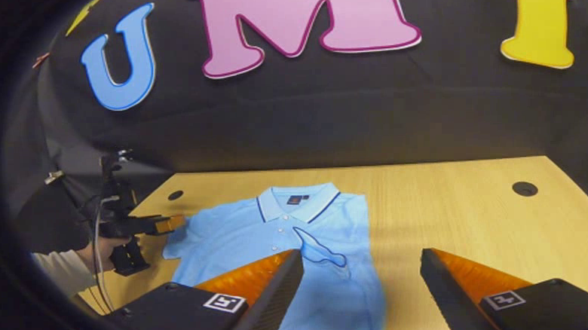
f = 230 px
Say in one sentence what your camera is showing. A short-sleeved, collared blue garment is spread out on a wooden surface in front of my open gripper, with a dark backdrop behind it.
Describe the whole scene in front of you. A light blue polo shirt lies on a light-wood table, with my two orange-and-black gripper jaws reaching in from the bottom of the view. Another dark gripper-like device is on the left near the shirt's sleeve. Behind the table is a black backdrop with large colourful letters on it.
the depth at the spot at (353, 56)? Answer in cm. about 32.1 cm
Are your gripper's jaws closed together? No, they're apart.
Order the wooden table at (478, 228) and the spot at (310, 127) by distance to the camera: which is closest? the wooden table at (478, 228)
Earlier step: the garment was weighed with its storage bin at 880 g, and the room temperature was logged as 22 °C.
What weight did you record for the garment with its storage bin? 880 g
